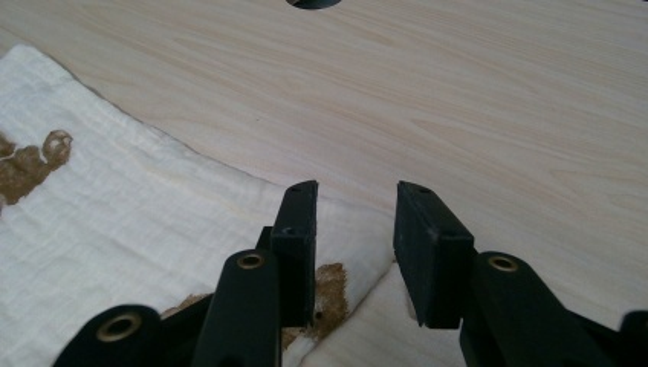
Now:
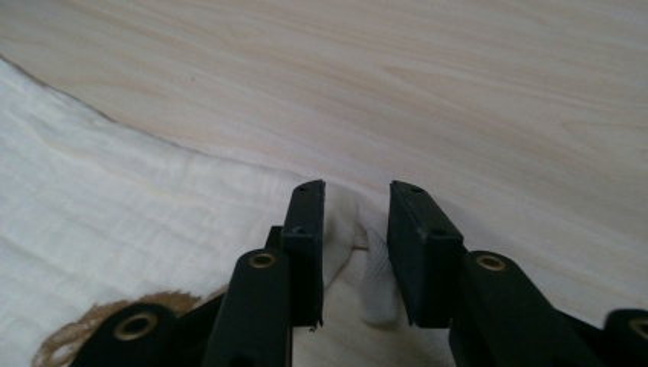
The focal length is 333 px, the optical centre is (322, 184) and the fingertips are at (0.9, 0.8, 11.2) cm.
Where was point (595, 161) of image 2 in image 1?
[574, 201]
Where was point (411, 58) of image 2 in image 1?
[433, 114]
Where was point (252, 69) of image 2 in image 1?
[306, 115]
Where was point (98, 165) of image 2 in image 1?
[188, 188]
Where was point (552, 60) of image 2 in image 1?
[542, 121]
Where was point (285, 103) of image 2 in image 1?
[333, 143]
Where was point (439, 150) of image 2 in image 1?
[454, 187]
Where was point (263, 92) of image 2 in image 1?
[315, 134]
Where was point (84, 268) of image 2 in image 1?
[180, 266]
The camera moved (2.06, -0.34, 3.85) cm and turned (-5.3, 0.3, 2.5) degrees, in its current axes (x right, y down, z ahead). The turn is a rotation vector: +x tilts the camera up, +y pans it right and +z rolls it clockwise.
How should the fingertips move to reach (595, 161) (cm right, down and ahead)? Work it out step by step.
Match in image 1: (574, 201)
Lens distortion: small
With the camera's turn undone = (574, 201) rotated by (5.3, -0.3, -2.5) degrees = (571, 159)
Disparity in x = 571 - 595 = -24 px
Pixels from centre = 571 - 322 = 249 px
Depth = (focal length × move right - pixels from centre × move ahead) / disparity = (333 × 2.06 - 249 × 3.85) / (-24) = (685.98 - 958.65) / (-24) = -272.67 / (-24) = 11.4 cm
Right of the camera ≈ 9.5 cm
Down from the camera ≈ -0.8 cm
Offset = (right, down, depth) - fingertips = (9.5, -0.8, 11.4) - (0.9, 0.8, 11.2) = (8.6, -1.6, 0.2) cm
Is that point where the fingertips would close? no
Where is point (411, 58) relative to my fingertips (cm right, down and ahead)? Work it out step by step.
Match in image 1: (433, 114)
Lens distortion: small
With the camera's turn undone = (433, 114) rotated by (5.3, -0.3, -2.5) degrees = (430, 76)
Disparity in x = 430 - 411 = 19 px
Pixels from centre = 430 - 322 = 108 px
Depth = (focal length × move right - pixels from centre × move ahead) / disparity = (333 × 2.06 - 108 × 3.85) / 19 = (685.98 - 415.8) / 19 = 270.18 / 19 = 14.2 cm
Right of the camera = (x - centre x) × depth / focal length = (411 - 322) × 14.2 / 333 = 3.8 cm
Down from the camera = (y - centre y) × depth / focal length = (58 - 184) × 14.2 / 333 = -5.4 cm
Offset = (right, down, depth) - fingertips = (3.8, -5.4, 14.2) - (0.9, 0.8, 11.2) = (2.9, -6.2, 3.0) cm
Is that point where the fingertips would close? no
